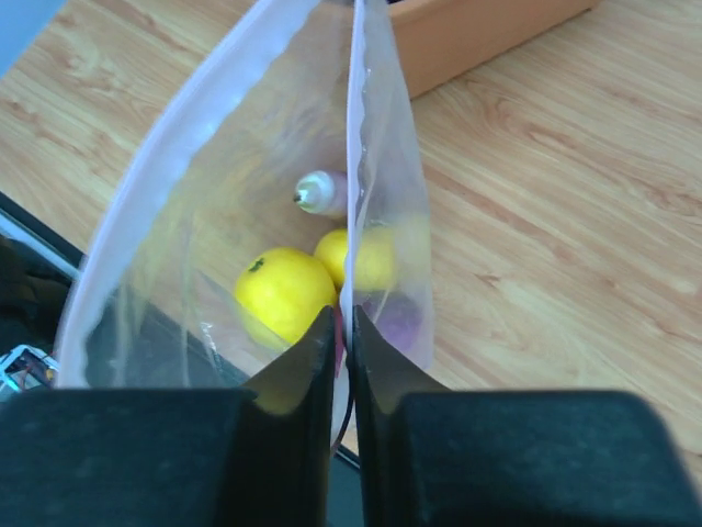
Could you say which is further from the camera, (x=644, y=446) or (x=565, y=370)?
(x=565, y=370)

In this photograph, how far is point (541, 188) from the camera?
1.368 feet

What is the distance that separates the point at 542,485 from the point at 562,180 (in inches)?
17.59

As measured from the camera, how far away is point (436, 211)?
42.2 centimetres

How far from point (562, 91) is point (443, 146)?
0.137m

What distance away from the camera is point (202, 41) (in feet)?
1.593

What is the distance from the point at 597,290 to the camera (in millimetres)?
393

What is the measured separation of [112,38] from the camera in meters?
0.497

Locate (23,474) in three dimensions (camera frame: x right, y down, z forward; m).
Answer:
(-0.023, 0.015, 0.030)

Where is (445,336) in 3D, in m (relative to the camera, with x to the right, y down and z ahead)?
(0.093, 0.070, 0.396)

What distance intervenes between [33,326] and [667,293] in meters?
0.567

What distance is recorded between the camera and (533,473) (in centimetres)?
2.9

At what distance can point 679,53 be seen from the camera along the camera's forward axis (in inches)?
17.03

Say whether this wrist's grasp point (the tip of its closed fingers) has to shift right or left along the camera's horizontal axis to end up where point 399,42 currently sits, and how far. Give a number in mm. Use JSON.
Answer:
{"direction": "right", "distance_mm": 41}

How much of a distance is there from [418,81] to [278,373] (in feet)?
1.209

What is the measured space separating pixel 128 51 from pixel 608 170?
0.542m

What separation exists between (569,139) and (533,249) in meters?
0.122

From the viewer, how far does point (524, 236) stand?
40.9 centimetres

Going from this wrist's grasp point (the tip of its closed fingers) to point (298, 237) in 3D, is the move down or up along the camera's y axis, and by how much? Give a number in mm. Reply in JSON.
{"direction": "up", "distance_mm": 44}

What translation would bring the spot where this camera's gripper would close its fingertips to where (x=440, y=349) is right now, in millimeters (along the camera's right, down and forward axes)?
(88, 61, 245)

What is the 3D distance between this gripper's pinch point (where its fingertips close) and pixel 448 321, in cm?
27.0

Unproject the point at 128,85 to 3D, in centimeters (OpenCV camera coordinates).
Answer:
(-24.9, -20.2, 48.2)

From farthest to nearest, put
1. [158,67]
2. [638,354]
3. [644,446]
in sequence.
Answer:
1. [158,67]
2. [638,354]
3. [644,446]

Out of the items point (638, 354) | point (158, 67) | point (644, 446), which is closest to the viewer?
point (644, 446)

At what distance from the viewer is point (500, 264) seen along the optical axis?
40.6 cm

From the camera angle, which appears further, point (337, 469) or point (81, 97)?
point (81, 97)

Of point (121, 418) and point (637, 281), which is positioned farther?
point (637, 281)
